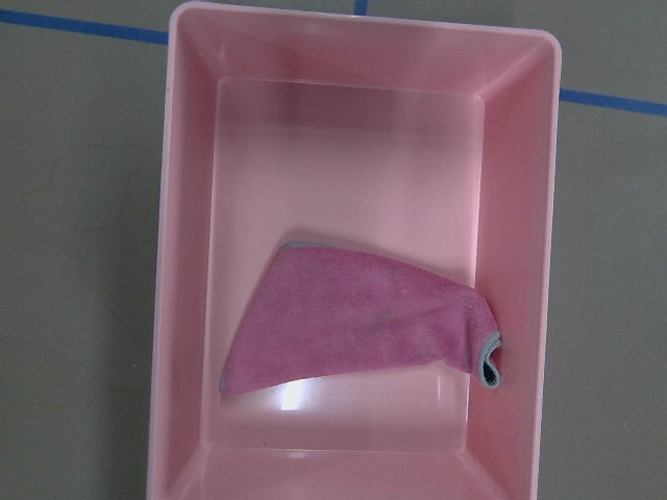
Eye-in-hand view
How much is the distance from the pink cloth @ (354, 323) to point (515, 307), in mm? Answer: around 121 mm
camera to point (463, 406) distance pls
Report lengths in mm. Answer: around 407 mm
